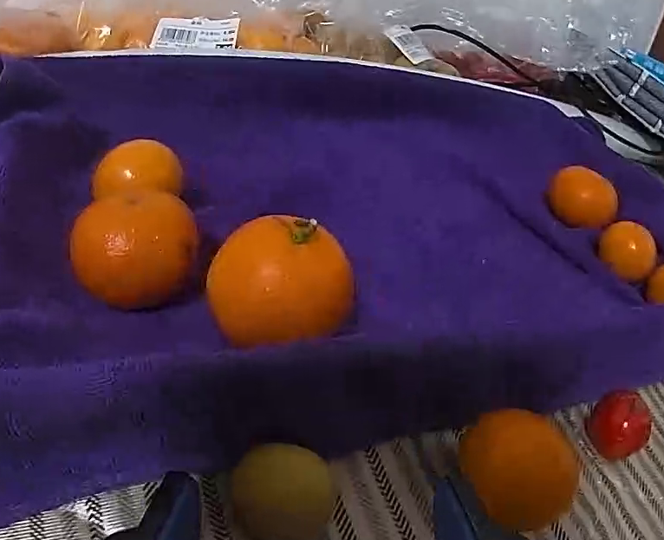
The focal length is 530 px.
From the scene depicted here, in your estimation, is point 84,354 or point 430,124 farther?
point 430,124

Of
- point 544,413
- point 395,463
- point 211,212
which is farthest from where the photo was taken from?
point 211,212

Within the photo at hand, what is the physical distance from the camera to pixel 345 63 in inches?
11.48

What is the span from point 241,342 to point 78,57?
190 millimetres

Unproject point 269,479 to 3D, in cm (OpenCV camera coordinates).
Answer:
(-1.4, 4.7, 11.2)

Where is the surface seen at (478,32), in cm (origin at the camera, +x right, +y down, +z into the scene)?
(11.3, -18.8, 37.7)

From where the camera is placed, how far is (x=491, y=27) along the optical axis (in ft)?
1.281

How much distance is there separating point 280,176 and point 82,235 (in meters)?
0.105

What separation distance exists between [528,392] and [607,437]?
0.037 metres

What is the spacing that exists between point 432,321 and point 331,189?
3.23 inches

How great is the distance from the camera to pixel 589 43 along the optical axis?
40.7 centimetres

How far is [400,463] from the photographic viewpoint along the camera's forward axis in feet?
0.474

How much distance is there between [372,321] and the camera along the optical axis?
17.9cm

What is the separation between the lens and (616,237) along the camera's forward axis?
235 mm

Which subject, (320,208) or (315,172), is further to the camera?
(315,172)

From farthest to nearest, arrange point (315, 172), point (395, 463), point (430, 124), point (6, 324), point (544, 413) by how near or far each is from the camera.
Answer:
point (430, 124) > point (315, 172) > point (544, 413) > point (395, 463) > point (6, 324)

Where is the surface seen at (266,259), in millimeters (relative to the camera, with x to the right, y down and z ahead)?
(-17, -3, 141)

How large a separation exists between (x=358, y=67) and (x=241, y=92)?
7.1 cm

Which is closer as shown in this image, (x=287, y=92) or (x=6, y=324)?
(x=6, y=324)

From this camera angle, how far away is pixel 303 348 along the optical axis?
0.121m

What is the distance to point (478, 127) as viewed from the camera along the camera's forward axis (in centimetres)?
32.8

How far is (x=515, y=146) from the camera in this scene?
32.5 cm

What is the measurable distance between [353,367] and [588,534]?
0.094 meters
